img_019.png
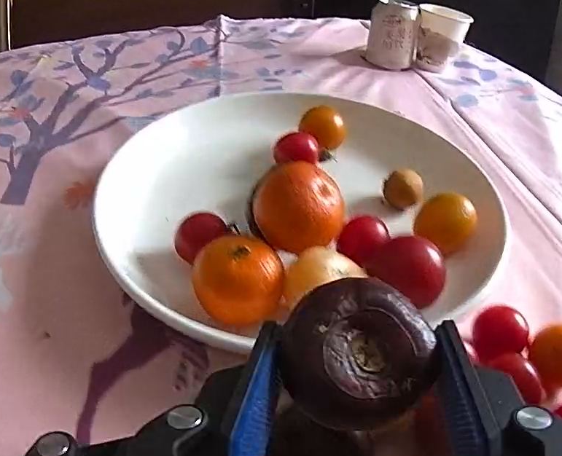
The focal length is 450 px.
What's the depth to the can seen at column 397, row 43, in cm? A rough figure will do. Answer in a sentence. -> Measured from the camera, the can seen at column 397, row 43 is 53 centimeters away.
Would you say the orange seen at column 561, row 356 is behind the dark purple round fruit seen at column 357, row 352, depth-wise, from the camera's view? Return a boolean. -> True
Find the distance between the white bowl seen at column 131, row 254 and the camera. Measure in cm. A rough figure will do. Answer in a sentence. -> Looking through the camera, the white bowl seen at column 131, row 254 is about 24 centimeters away.
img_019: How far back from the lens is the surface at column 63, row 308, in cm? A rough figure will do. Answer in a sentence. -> The scene depth at the surface at column 63, row 308 is 23 centimeters.
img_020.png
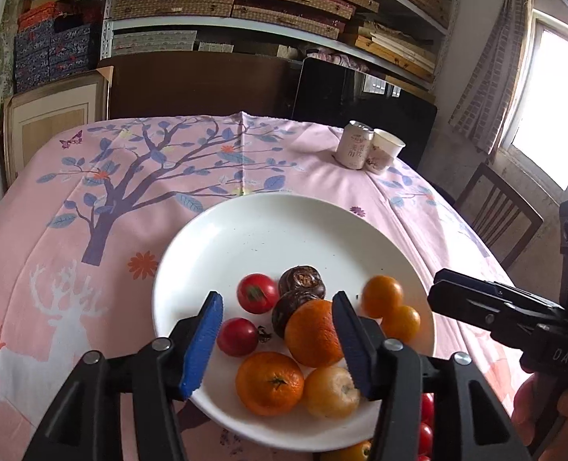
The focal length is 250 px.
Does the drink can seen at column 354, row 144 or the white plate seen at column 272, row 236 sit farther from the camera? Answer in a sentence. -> Between the white plate seen at column 272, row 236 and the drink can seen at column 354, row 144, the one that lies farther from the camera is the drink can.
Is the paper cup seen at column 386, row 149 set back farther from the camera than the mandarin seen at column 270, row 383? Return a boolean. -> True
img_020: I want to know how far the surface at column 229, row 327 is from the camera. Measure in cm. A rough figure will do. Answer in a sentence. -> The z-distance from the camera to the surface at column 229, row 327 is 16 centimeters.
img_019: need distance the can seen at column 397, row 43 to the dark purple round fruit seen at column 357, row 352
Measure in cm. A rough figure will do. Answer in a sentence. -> In the real scene, the can seen at column 397, row 43 and the dark purple round fruit seen at column 357, row 352 are separated by 52 centimeters, point to point.
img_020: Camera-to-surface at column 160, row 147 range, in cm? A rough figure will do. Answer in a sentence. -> Seen from the camera, the surface at column 160, row 147 lies at a depth of 39 centimeters.
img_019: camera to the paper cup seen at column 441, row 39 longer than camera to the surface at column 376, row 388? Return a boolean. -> True
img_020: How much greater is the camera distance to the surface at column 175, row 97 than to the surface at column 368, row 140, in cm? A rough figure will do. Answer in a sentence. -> Relative to the surface at column 368, row 140, the surface at column 175, row 97 is further back by 47 centimeters.
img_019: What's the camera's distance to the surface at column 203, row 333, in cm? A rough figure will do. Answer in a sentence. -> Relative to the camera, the surface at column 203, row 333 sits at a depth of 18 centimeters.
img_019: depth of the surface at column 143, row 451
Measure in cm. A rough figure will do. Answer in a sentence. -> The camera is separated from the surface at column 143, row 451 by 7 centimeters.
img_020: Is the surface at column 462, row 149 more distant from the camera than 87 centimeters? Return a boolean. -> True
